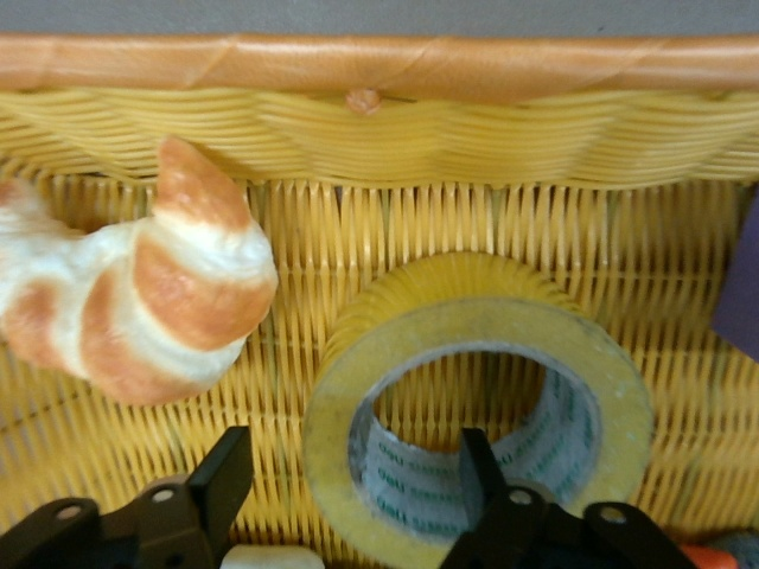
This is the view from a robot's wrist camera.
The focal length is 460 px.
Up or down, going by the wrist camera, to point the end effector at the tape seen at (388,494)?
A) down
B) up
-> A
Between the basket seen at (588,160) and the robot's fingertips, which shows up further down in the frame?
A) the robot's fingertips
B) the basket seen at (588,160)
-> A
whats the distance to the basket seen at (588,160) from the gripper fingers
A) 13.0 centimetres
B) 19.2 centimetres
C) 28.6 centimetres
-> A
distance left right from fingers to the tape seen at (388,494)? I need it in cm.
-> Right 1.2 centimetres.
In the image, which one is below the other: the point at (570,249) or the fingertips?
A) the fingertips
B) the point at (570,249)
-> A
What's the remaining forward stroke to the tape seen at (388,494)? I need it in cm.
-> 0.7 centimetres.
